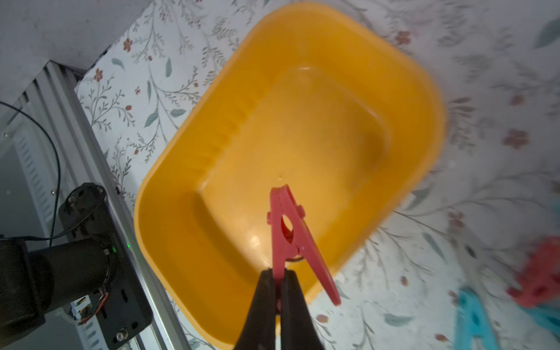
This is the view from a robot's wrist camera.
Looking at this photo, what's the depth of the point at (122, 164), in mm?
273 mm.
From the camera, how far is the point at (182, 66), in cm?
25.8 cm.
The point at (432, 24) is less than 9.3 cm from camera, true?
No.
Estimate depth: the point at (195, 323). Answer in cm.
15.4 cm.
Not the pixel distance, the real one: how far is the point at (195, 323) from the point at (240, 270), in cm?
6.0 cm.
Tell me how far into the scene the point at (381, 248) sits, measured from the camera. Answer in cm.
18.6 cm.
